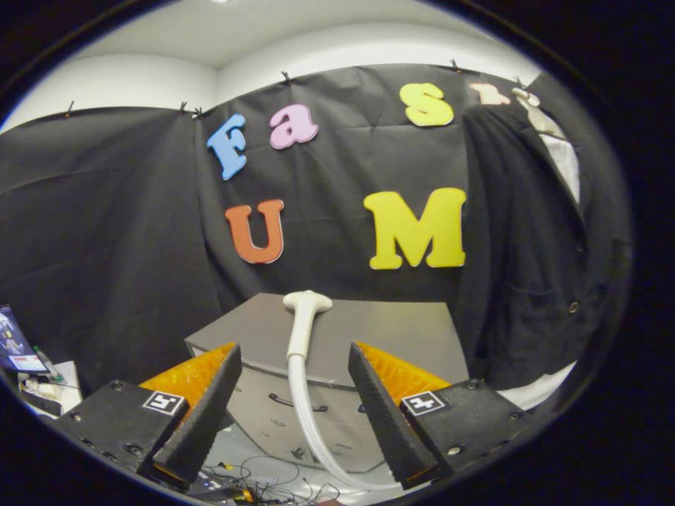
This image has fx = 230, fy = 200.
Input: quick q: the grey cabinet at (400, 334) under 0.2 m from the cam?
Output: No.
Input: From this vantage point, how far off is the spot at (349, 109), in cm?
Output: 69.8 cm.
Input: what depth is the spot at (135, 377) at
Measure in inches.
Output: 20.6 in.
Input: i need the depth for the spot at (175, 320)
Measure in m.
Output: 0.773 m.
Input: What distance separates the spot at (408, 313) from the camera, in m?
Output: 0.494 m.
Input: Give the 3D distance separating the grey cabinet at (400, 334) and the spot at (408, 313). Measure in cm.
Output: 10.5 cm.
